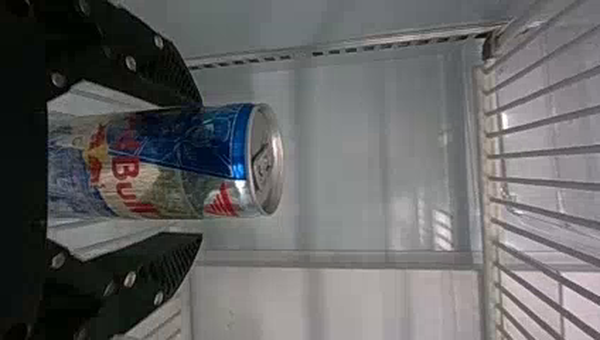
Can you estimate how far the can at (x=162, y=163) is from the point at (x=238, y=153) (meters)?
Just about 0.033 m.
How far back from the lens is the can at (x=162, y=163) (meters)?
I'd say 0.124 m.
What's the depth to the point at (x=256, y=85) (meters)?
0.296 m.
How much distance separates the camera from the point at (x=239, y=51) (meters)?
0.256 m or so.
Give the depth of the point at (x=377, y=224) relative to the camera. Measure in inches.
Depth: 11.2 in.
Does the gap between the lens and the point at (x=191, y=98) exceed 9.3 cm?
Yes
